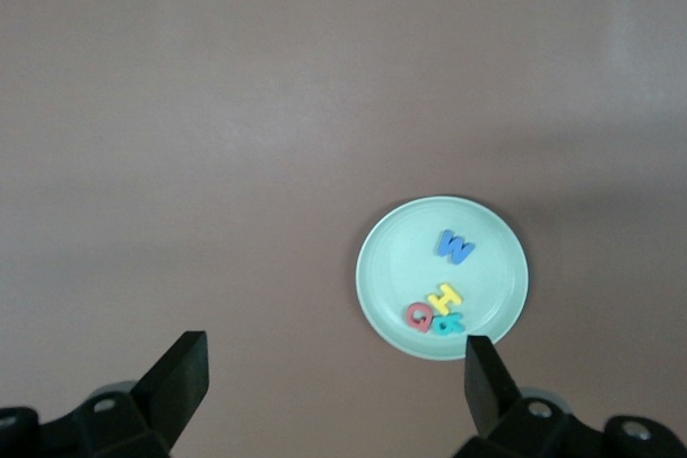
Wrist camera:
Tell me the along-axis distance from the gripper's tips to the plate at column 441, row 251. [mm] Digits only.
363

gripper to the plate at column 441, row 251: go left or go right?
right

